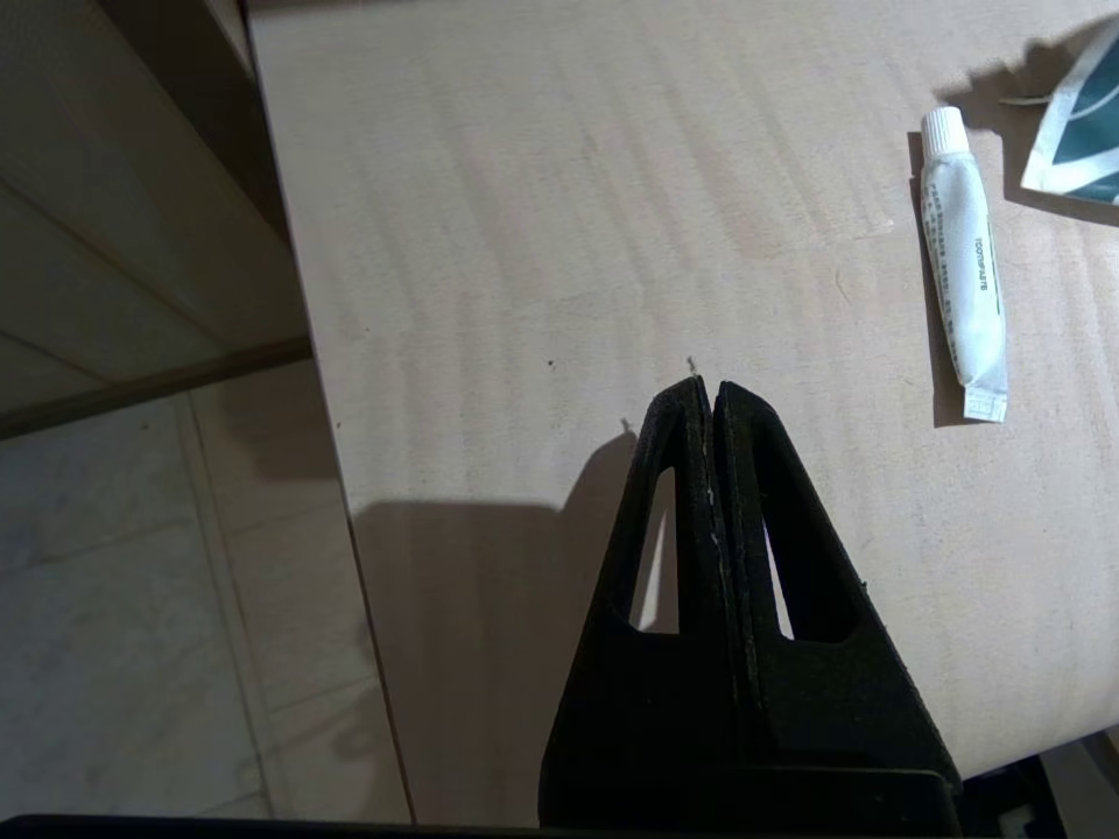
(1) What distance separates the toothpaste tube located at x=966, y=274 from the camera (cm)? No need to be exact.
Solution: It's about 17 centimetres away.
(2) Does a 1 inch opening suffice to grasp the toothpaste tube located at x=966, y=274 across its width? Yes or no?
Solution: yes
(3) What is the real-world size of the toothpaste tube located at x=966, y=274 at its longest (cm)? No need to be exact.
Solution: around 8 centimetres
